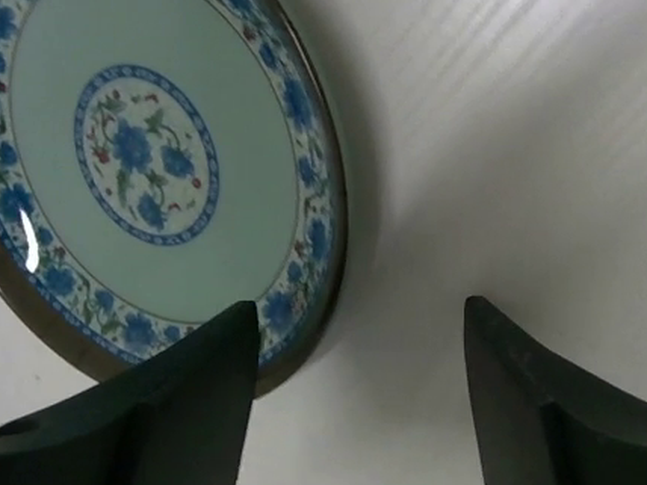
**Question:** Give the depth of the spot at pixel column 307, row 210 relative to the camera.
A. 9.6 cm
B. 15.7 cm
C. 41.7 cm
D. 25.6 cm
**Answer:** B. 15.7 cm

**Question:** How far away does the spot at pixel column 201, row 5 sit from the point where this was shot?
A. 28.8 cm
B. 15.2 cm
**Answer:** B. 15.2 cm

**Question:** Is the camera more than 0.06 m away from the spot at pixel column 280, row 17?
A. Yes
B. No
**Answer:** A. Yes

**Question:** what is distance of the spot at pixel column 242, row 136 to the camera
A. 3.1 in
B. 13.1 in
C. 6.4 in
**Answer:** C. 6.4 in

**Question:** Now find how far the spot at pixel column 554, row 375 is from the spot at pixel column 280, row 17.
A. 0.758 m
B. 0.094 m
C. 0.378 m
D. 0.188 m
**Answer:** B. 0.094 m

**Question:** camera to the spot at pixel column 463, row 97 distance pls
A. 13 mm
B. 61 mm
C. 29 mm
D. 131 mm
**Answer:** D. 131 mm

